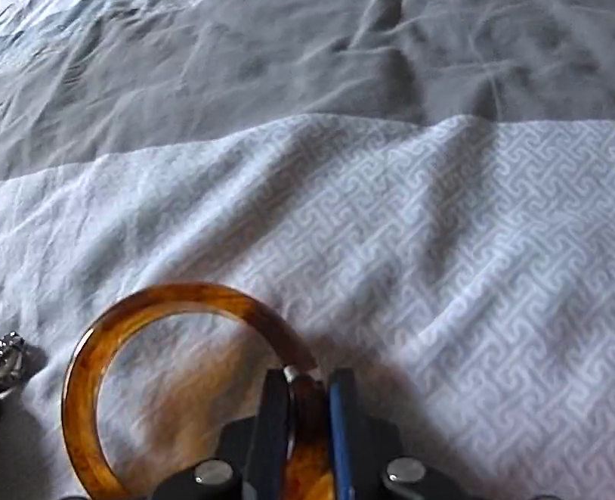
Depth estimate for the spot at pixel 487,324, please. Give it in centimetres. Approximately 11.7 cm
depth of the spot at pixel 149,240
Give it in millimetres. Approximately 165 mm
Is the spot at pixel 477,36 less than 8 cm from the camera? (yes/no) No
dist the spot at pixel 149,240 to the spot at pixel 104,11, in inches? Approximately 11.2 in
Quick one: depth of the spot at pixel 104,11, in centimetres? Approximately 33.2 cm
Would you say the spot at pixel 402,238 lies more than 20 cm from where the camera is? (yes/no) No
